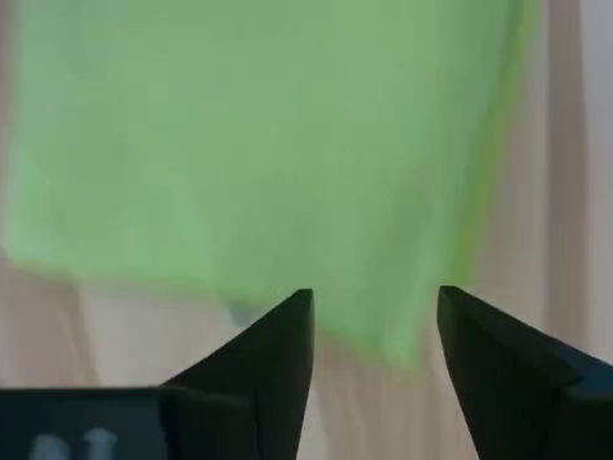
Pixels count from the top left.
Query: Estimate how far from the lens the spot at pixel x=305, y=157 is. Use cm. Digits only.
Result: 14.2
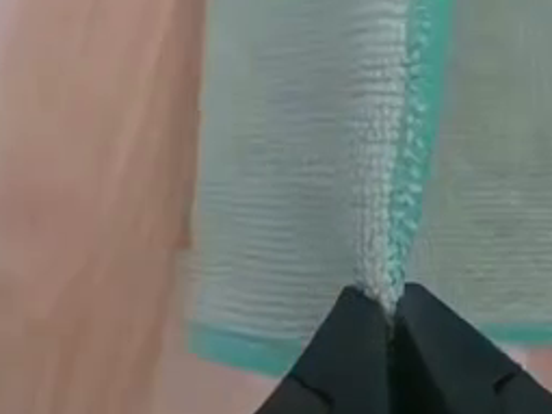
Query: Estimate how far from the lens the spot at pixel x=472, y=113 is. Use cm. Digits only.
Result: 17.6
